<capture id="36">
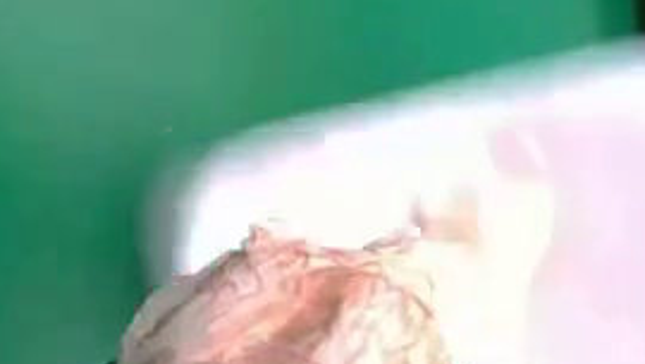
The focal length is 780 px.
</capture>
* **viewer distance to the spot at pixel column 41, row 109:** 0.211 m
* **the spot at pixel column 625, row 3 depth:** 0.298 m
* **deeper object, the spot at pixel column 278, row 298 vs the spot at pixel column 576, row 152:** the spot at pixel column 576, row 152
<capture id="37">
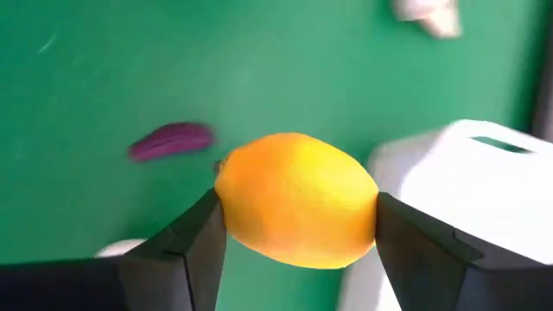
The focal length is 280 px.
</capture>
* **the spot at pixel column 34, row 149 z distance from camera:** 0.178 m
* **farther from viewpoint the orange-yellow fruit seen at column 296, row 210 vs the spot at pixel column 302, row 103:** the spot at pixel column 302, row 103
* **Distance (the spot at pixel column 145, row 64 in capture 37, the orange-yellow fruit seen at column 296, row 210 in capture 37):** 0.168 m
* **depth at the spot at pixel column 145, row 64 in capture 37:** 0.198 m
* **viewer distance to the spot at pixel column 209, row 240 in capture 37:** 0.080 m
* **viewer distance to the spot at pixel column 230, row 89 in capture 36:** 0.235 m
